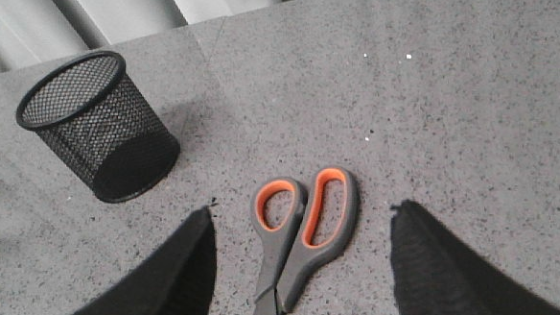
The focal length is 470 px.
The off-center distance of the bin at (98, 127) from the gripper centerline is 6 inches to the left.
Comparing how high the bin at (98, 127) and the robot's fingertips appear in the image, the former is higher.
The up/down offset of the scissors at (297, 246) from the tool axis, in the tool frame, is 4 inches down.
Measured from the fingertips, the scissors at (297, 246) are 7 inches away.
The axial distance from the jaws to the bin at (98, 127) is 9 inches.
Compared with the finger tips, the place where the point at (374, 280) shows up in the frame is lower.
